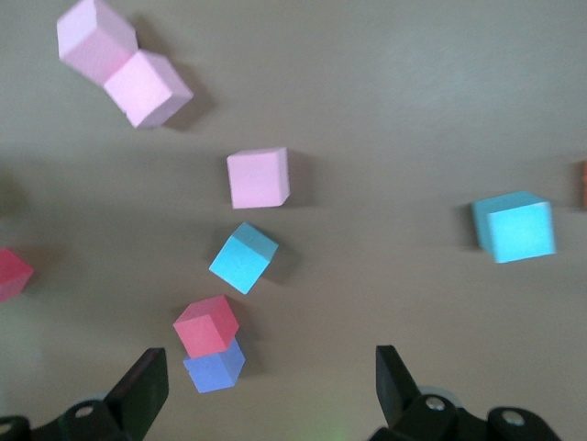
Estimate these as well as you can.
The pink block at column 258, row 172 measures 6.9 centimeters across.
Measured in 3D, the distance from the blue block at column 512, row 220 to the pale pink foam cube at column 148, row 89 is 43.3 centimeters.
